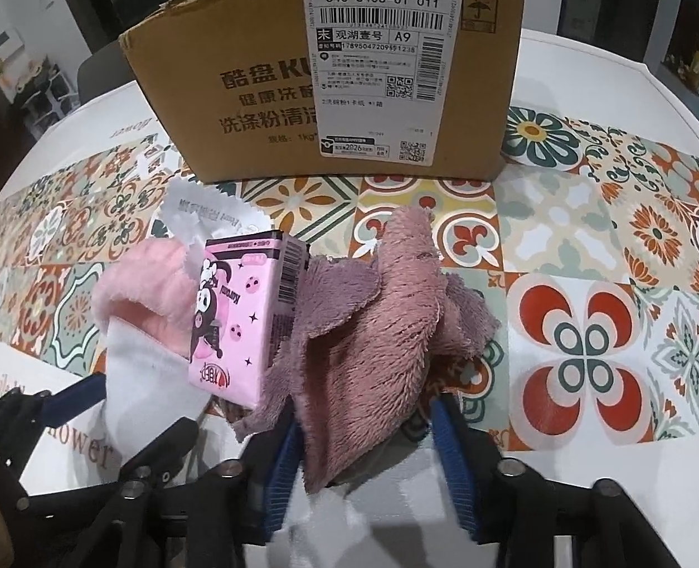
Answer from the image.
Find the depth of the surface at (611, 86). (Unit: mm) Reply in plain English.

In camera coordinates, the surface at (611, 86) has a depth of 290 millimetres.

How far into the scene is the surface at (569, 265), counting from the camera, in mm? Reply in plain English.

The z-distance from the camera to the surface at (569, 265) is 175 millimetres.

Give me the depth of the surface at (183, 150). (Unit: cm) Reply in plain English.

The distance between the lens and the surface at (183, 150) is 22.4 centimetres.

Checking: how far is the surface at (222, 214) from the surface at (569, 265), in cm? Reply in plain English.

The direct distance between the surface at (222, 214) and the surface at (569, 265) works out to 19.9 centimetres.

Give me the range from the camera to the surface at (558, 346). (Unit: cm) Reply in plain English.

The surface at (558, 346) appears at a camera distance of 15.3 centimetres.

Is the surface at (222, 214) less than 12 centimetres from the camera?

No.

